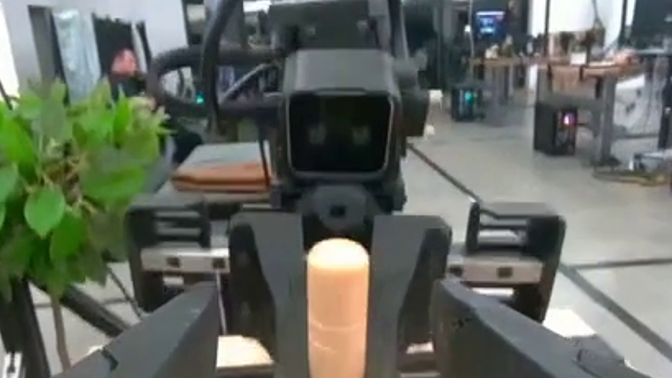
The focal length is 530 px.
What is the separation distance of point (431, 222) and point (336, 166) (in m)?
0.049

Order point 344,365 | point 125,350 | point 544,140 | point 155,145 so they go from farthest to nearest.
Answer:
1. point 544,140
2. point 155,145
3. point 344,365
4. point 125,350

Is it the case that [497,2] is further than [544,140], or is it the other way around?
[497,2]

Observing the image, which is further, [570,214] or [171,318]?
[570,214]

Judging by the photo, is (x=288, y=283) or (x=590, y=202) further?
(x=590, y=202)

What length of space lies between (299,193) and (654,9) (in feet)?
16.491

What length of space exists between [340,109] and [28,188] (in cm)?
26.0

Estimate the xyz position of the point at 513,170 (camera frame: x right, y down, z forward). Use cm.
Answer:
(159.4, -16.5, 504.6)

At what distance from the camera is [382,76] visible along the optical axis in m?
0.212

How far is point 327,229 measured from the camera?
21.9 centimetres

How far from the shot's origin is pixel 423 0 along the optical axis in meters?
6.031

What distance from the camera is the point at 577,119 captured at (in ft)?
17.389

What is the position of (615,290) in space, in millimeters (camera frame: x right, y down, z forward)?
(1367, 503, 2755)

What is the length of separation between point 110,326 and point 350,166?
1.600ft

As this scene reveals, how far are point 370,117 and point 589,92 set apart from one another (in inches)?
217.86

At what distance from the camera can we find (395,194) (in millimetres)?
234

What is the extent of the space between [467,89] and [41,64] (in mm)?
4636

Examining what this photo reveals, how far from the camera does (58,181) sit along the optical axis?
367 millimetres

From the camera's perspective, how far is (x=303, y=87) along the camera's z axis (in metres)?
0.206

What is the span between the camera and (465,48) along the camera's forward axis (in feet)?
20.324

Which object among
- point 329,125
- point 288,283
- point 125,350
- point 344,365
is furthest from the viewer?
point 329,125

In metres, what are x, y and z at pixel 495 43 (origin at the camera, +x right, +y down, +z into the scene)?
(1.735, -1.598, 6.157)

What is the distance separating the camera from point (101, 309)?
1.956 ft
